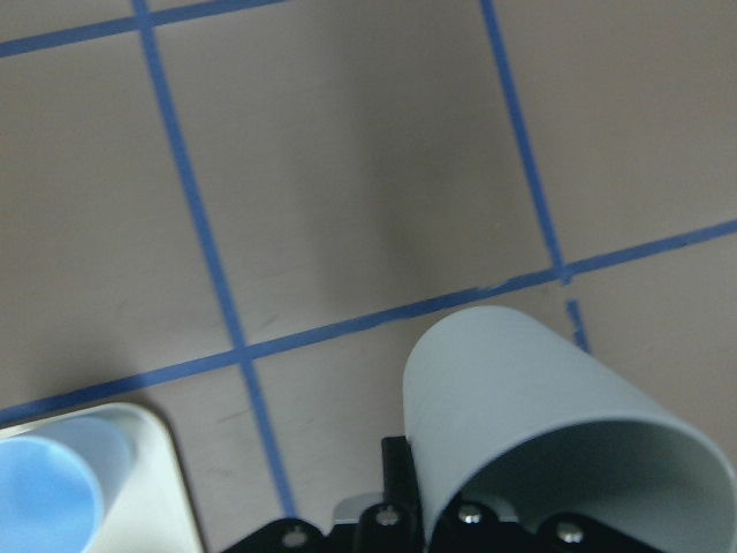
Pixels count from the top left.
Can you tell if the point at (242, 271) is more than 8 inches away from the camera? (yes/no) Answer: Yes.
40 inches: is the point at (493, 285) farther than that from the camera? (yes/no) Answer: No.
the camera and the point at (232, 181) less than 6 inches apart? (yes/no) Answer: No.
Please report the distance between the lens and the point at (708, 411). I need it in inches. Round it. Reply in plain English. Answer: It's about 16 inches away.
What's the camera depth reading for the point at (560, 113), in inches? Round it. Reply in plain English. Answer: That's 16 inches.
Say the depth of the point at (271, 233). I need it in inches. Round it. Reply in plain English. Answer: Approximately 15 inches.
Checking: how far is the point at (562, 225) from my camera right now, in inches? Round it. Reply in plain English. Answer: Around 16 inches.
